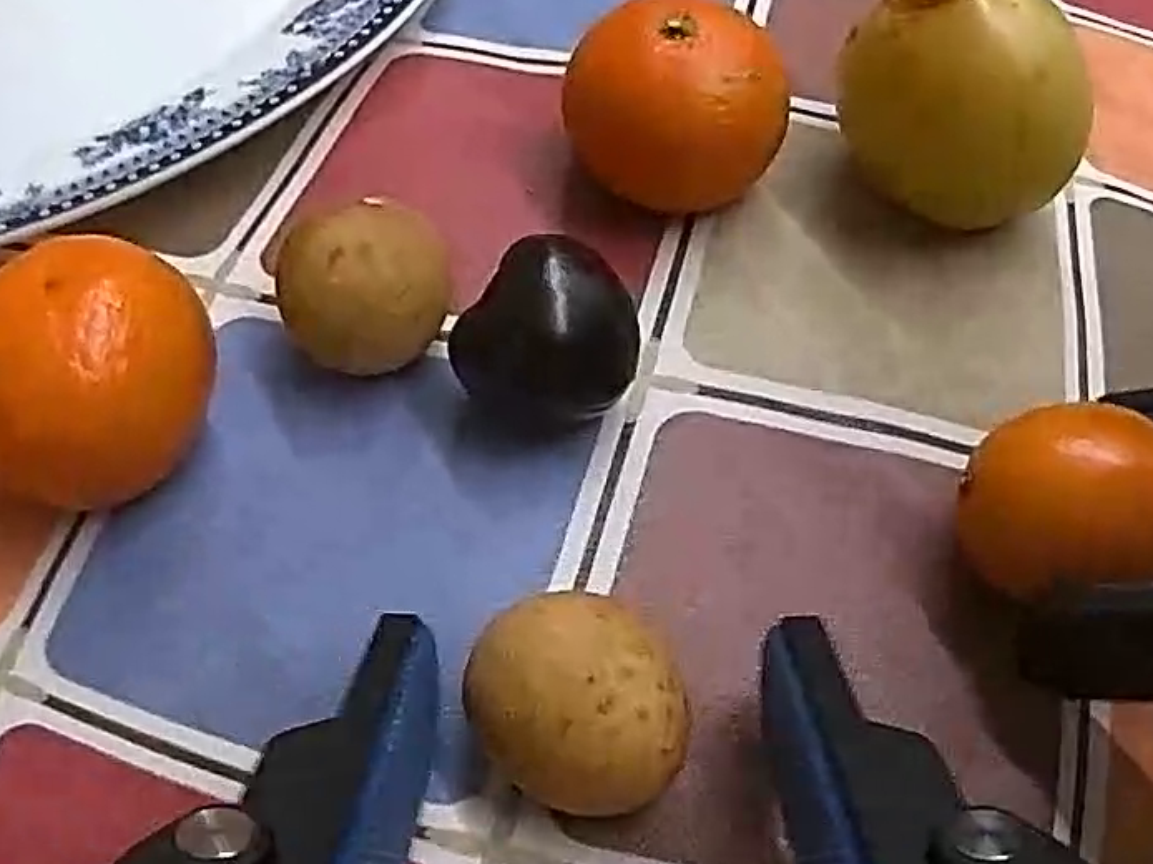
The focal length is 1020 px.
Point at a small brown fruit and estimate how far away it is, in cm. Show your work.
Position in the image: (578, 703)
Edges: (472, 732), (682, 680)
Apparent size = √((682 - 472)² + (732 - 680)²) = 216 px
Actual size ≈ 2.5 cm
Distance from the camera = focal length · actual size / apparent size = 1020 · 2.5 / 216 = 11.8 cm
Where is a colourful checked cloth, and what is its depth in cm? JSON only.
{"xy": [346, 520], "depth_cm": 14.4}
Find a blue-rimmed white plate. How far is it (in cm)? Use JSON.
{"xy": [213, 39], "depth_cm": 20.9}
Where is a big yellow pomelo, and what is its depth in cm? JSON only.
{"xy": [964, 92], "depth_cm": 15.6}
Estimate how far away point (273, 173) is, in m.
0.19
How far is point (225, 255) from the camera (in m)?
0.17
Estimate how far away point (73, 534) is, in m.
0.14
